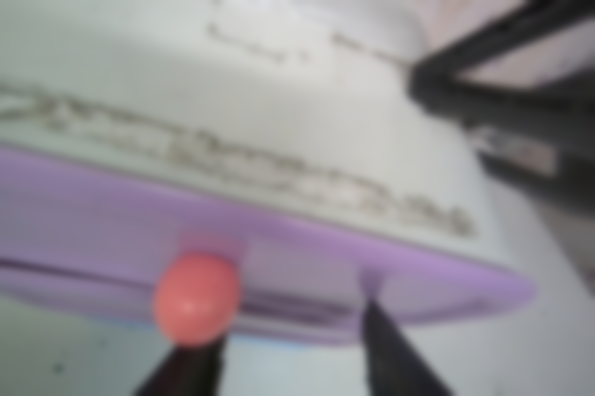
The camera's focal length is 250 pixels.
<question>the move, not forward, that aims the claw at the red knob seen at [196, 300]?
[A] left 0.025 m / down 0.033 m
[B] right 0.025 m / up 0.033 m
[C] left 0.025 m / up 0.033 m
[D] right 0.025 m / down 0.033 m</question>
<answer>[C] left 0.025 m / up 0.033 m</answer>
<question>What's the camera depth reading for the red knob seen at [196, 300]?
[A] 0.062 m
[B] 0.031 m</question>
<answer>[A] 0.062 m</answer>
